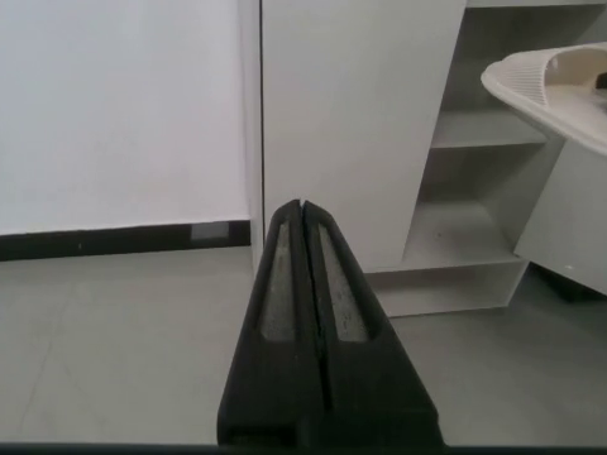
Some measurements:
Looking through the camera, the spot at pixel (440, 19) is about 0.553 meters away.
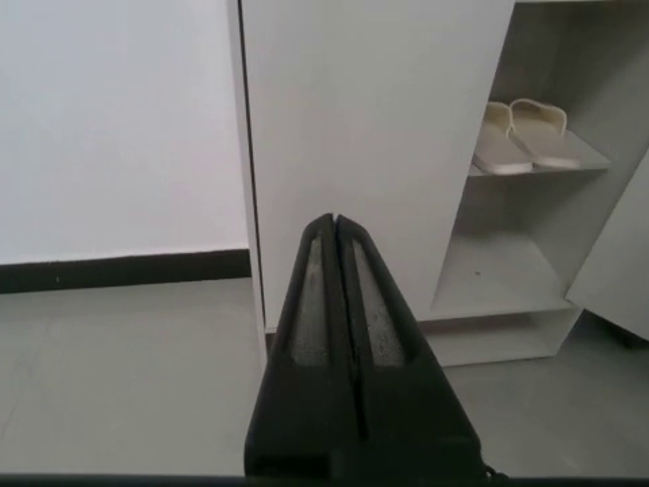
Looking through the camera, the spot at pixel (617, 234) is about 0.654 meters away.
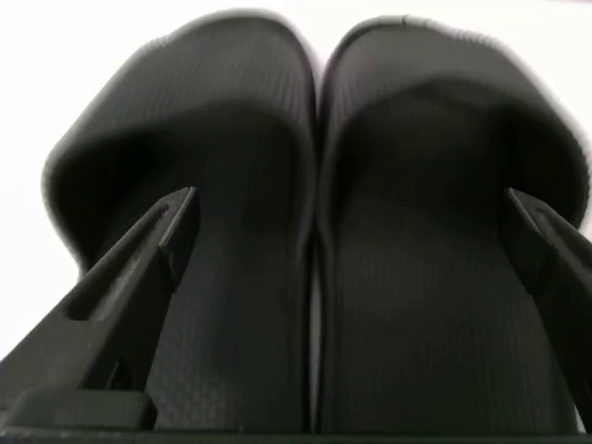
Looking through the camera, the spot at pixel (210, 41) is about 0.156 meters away.
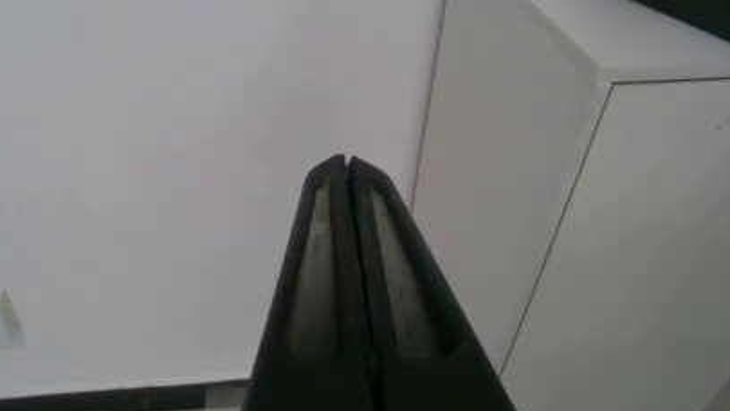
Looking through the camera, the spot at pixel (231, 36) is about 0.617 meters away.
